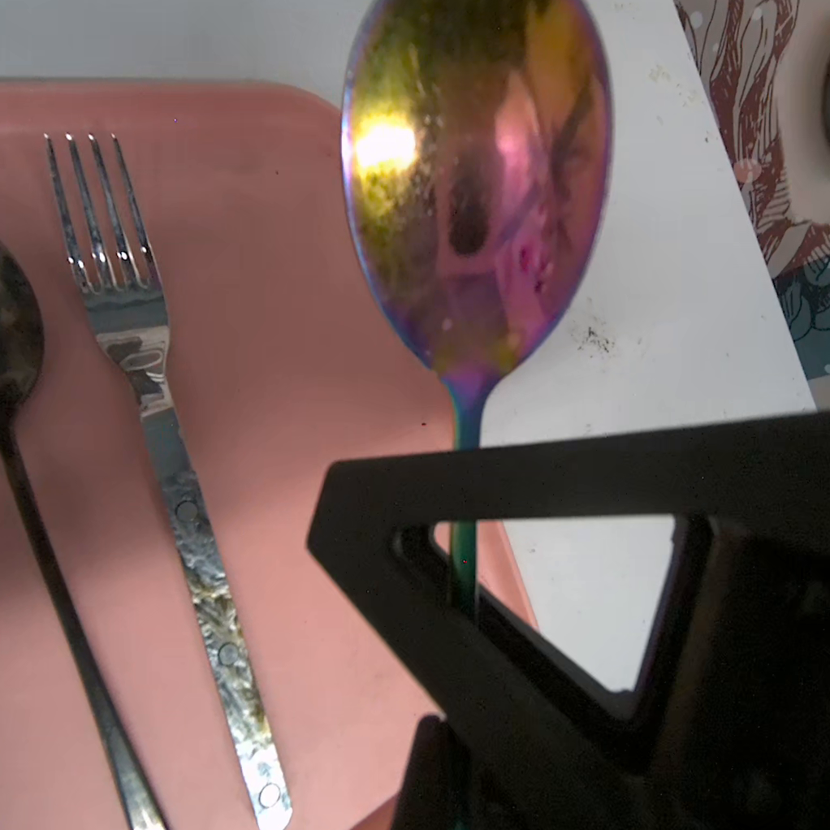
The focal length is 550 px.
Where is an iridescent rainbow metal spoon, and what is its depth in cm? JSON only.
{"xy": [476, 84], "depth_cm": 7.9}
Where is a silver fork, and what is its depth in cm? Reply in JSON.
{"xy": [124, 296], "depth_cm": 18.9}
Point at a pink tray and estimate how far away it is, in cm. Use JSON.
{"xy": [303, 388], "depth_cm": 21.6}
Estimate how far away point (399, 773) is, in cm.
21.2
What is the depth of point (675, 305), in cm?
34.0
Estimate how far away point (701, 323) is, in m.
0.350
